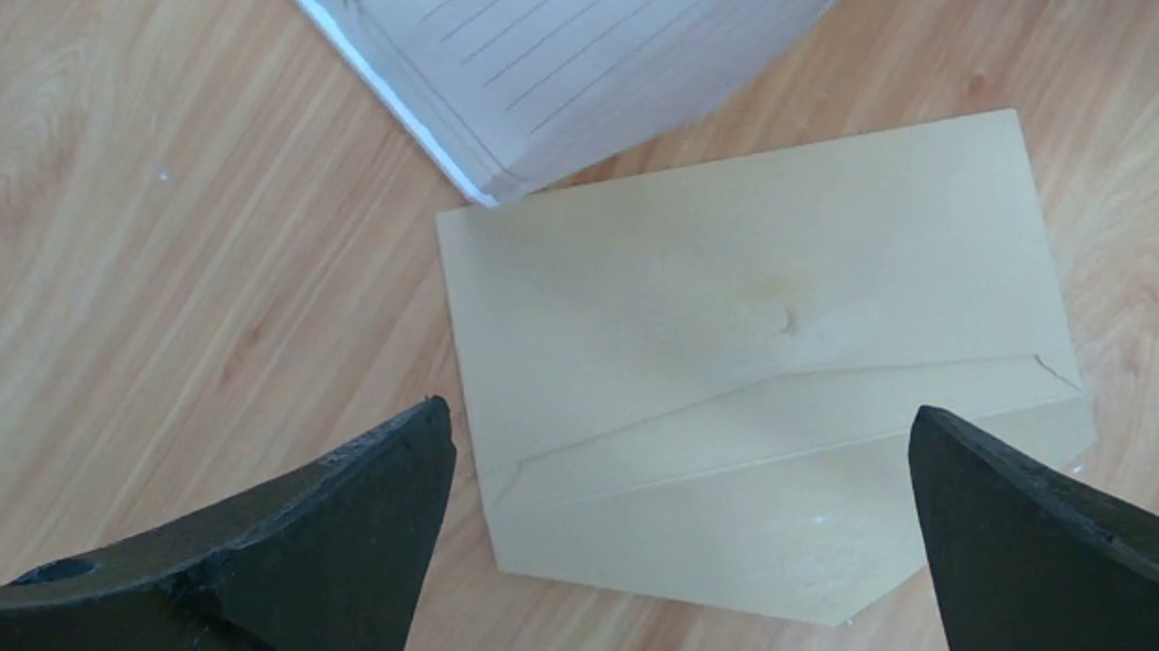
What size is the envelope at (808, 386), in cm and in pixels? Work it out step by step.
Real size: about 22.0 cm
Edge pixels: (474, 447), (1069, 339)
Size in pixels = sqrt((1069 - 474)^2 + (447 - 339)^2) = 605 px
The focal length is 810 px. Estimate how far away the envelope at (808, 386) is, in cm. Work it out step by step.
Distance = focal length * real size / size in pixels = 810 * 22.0 / 605 = 29.5 cm
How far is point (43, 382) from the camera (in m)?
0.278
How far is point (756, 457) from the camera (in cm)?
28.8
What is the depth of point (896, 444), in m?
0.291
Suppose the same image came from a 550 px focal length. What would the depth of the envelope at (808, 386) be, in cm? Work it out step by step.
Distance = focal length * real size / size in pixels = 550 * 22.0 / 605 = 20.0 cm
